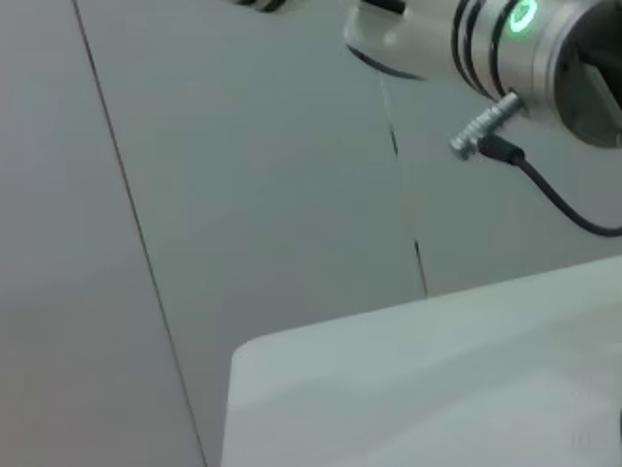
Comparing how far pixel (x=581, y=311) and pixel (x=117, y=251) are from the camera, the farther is pixel (x=117, y=251).
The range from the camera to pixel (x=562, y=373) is two feet.
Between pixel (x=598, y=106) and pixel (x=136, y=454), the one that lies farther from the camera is pixel (x=136, y=454).
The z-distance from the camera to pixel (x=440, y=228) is five feet.
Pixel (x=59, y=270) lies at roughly six feet from the camera.
